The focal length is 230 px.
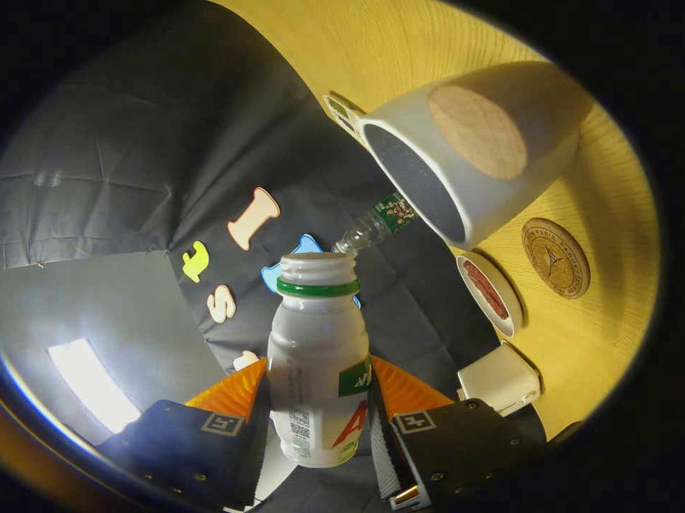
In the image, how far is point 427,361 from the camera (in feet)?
2.23

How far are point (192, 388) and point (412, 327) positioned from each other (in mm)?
1404

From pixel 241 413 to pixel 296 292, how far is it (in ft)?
0.21

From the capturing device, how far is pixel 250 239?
3.062 feet

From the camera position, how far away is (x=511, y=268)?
25.2 centimetres

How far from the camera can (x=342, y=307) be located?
3.91 inches

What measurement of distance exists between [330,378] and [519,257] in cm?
25.5

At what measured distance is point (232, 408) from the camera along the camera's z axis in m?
0.07

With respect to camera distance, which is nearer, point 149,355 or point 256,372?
point 256,372

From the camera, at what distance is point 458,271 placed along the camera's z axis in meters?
0.64

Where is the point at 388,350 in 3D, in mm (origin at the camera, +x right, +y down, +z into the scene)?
(164, 365, 734)

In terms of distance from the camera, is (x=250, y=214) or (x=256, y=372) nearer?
(x=256, y=372)

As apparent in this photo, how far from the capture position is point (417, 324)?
2.282 ft

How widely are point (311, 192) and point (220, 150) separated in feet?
1.47

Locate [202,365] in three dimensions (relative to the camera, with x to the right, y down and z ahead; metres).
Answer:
(-0.888, 0.800, 1.150)

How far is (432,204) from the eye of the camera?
0.11 m

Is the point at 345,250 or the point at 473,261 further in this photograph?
the point at 345,250

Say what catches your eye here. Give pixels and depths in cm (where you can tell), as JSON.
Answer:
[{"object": "small white dish", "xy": [490, 294], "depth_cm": 33.4}, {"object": "wooden counter", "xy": [601, 321]}, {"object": "clear plastic bottle", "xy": [372, 229]}, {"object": "small white box", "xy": [499, 378], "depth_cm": 31.1}, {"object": "round cork coaster", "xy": [554, 258]}, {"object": "cup", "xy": [472, 150]}]
